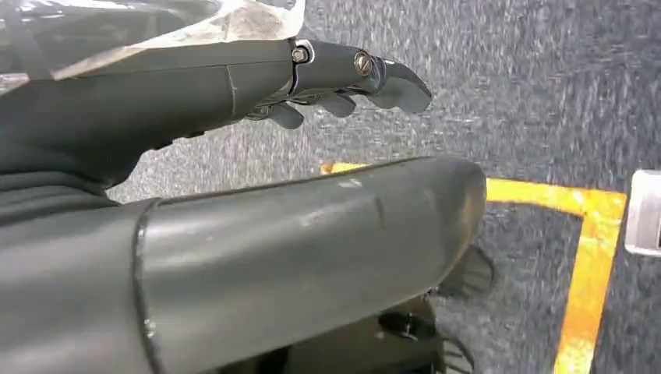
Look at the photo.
The z-distance from the camera to the spot at (268,145) is eighty-three centimetres.
The camera's distance to the spot at (591,174) comes out to forty-nine centimetres.
The depth of the spot at (598,352) is forty-nine centimetres.
Along the camera's viewing axis, the spot at (641,259) is forty-six centimetres out.
The scene depth at the spot at (500,46) is fifty-five centimetres.
The spot at (612,308) has a depth from the camera of forty-eight centimetres.
